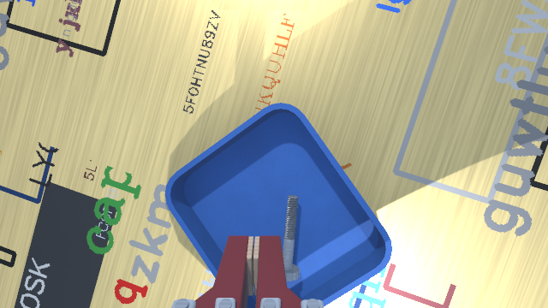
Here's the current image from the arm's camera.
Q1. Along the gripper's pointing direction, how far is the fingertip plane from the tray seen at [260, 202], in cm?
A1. Around 3.4cm to go.

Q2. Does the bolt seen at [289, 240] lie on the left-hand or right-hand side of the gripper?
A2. Right for the bolt seen at [289, 240].

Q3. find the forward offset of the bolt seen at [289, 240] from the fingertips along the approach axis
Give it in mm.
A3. The bolt seen at [289, 240]: 16mm.

